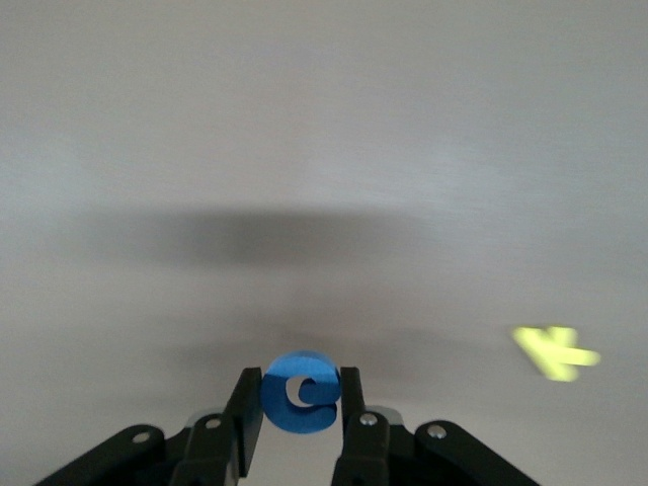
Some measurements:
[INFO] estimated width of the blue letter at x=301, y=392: 2.9 centimeters
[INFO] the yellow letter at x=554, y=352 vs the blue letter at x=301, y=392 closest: the blue letter
